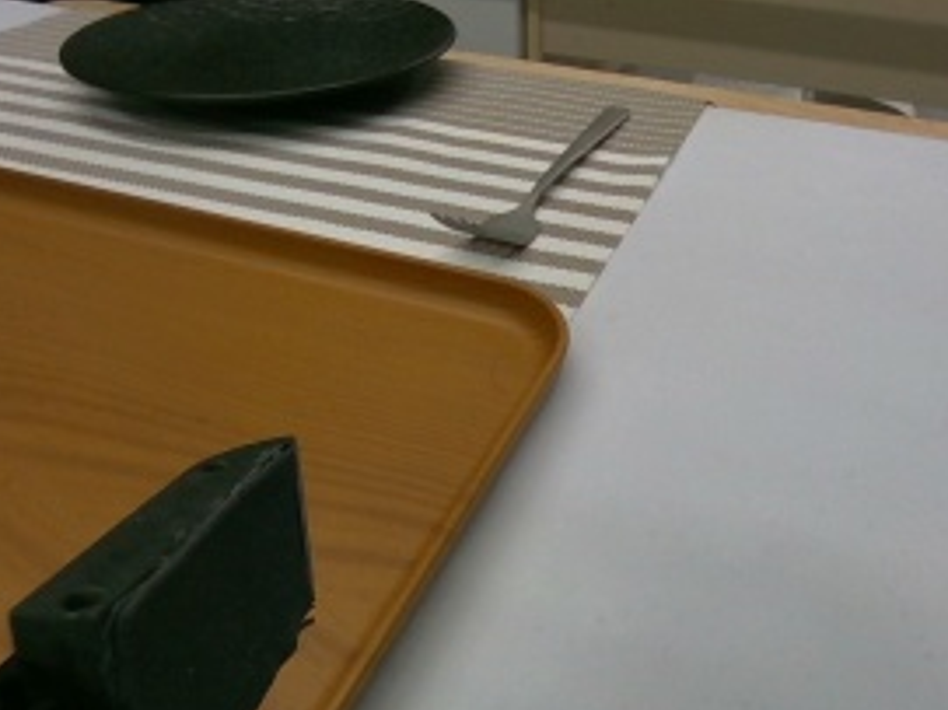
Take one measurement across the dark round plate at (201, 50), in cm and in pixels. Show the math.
Real size ≈ 20.1 cm
Edge pixels: (61, 50), (446, 50)
Apparent size = 446 − 61 = 385 px
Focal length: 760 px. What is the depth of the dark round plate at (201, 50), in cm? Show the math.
Depth = focal length × real size / apparent size = 760 × 20.1 / 385 = 39.7 cm
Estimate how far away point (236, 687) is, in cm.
7.4
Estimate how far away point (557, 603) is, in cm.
17.3
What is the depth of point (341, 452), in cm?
20.3
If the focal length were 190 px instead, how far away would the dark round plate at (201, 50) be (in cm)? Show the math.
Depth = focal length × real size / apparent size = 190 × 20.1 / 385 = 9.9 cm
